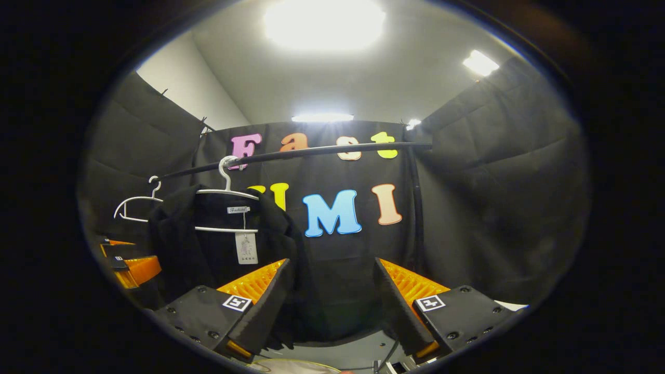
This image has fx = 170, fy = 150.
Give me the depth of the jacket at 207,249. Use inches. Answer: 10.6 inches
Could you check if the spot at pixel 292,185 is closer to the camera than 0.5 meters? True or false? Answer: false
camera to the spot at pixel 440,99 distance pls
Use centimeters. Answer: 217.5 centimeters
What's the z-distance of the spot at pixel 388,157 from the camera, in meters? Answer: 1.178 meters
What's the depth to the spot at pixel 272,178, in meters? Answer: 1.078 meters
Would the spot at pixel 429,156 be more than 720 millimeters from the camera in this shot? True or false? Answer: true
